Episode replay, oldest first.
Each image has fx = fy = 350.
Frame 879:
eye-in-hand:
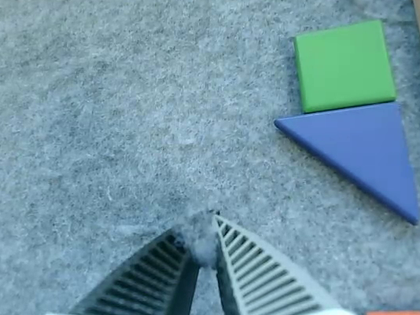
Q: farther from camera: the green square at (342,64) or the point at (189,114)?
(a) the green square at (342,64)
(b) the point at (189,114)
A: (b) the point at (189,114)
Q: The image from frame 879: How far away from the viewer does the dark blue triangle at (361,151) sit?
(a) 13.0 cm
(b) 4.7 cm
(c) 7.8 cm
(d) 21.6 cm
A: (a) 13.0 cm
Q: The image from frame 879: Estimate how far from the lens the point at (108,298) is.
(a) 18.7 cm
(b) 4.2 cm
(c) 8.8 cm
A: (c) 8.8 cm
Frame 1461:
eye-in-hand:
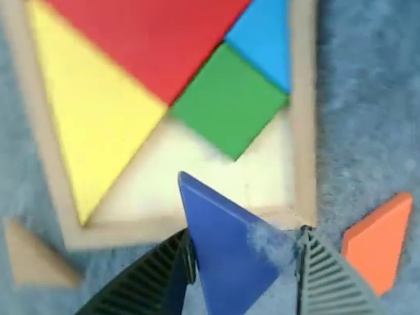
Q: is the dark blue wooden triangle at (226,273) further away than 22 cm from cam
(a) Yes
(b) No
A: (b) No
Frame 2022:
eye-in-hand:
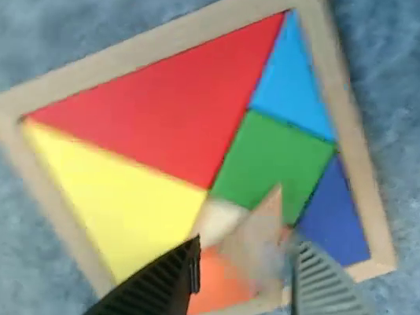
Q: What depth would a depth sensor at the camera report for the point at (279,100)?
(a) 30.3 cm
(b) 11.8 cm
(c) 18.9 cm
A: (b) 11.8 cm
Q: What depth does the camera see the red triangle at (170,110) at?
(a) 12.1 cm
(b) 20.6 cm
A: (a) 12.1 cm
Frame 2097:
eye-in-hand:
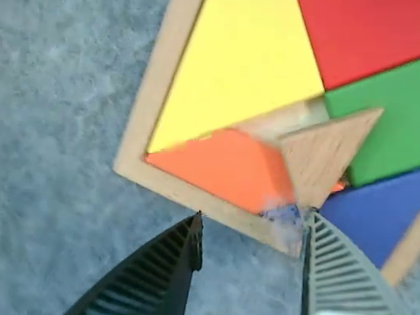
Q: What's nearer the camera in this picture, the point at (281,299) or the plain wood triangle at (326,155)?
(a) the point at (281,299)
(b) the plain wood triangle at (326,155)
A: (b) the plain wood triangle at (326,155)
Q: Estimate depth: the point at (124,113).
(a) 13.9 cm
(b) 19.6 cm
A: (a) 13.9 cm
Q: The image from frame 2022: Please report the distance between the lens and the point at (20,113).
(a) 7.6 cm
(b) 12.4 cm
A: (b) 12.4 cm
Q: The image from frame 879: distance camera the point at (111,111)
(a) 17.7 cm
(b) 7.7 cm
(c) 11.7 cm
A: (a) 17.7 cm
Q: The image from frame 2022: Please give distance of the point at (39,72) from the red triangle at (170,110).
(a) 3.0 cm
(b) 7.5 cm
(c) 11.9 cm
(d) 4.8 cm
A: (d) 4.8 cm
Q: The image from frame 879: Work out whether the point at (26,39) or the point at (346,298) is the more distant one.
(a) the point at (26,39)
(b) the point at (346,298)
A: (a) the point at (26,39)
